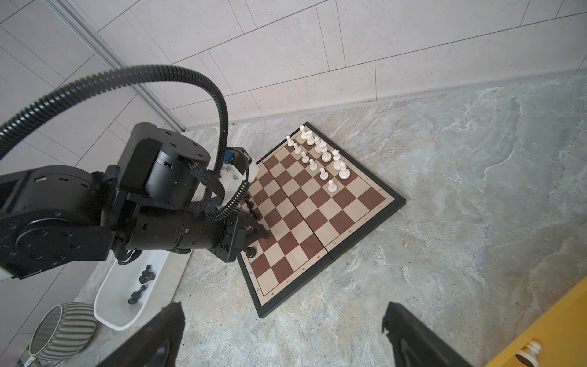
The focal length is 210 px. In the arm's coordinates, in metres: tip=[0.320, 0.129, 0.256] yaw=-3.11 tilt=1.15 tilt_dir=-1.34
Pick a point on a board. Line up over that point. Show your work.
Board: pixel (316, 222)
Where the gripper would land: (354, 345)
Gap right in the image ≈ -0.027 m
Gap up in the image ≈ 0.170 m
Image right, in the arm's axes = (cos(yaw), sin(yaw)) = (cos(-3.11), sin(-3.11)) = (-1.000, -0.032)
Image up, in the arm's axes = (-sin(yaw), cos(yaw)) = (0.032, -1.000)
Move = gap right · image right + gap up · image up = -0.027 · (-1.000, -0.032) + 0.170 · (0.032, -1.000) = (0.032, -0.169) m
Target = tip + move = (0.320, 0.129) + (0.032, -0.169) = (0.352, -0.040) m
Distance to move = √(0.032² + (-0.169)²) = 0.172 m
Lined up already (within 0.02 m)? 0.172 ≥ 0.02, so no
